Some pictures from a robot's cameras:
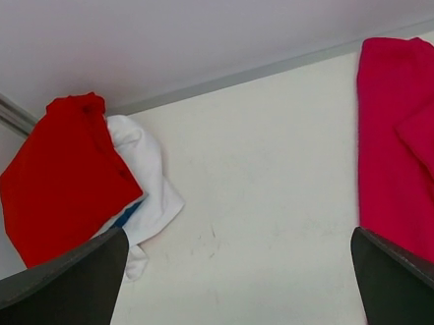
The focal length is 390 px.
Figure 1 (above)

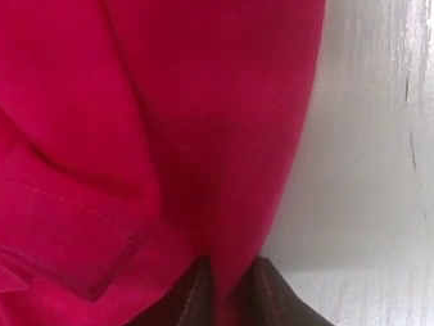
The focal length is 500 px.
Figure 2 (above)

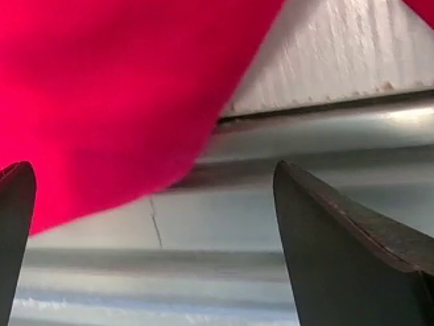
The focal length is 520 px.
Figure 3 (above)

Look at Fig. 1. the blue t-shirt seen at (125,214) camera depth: 50.2 cm
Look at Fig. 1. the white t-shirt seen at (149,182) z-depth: 52.7 cm
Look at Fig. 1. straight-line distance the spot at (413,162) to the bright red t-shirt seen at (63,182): 43.1 cm
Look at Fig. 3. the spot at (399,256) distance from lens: 8.6 cm
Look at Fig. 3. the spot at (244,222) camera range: 16.7 cm
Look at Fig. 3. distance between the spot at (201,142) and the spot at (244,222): 2.9 cm
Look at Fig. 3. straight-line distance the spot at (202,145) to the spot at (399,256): 8.4 cm
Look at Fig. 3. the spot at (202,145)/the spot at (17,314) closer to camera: the spot at (202,145)
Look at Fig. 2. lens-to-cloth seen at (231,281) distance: 14.2 cm
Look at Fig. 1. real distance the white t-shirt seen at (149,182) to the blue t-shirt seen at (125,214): 5.5 cm
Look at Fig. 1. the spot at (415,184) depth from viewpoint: 43.1 cm
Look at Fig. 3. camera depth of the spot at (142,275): 18.8 cm
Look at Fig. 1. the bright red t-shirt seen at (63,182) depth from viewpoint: 50.1 cm
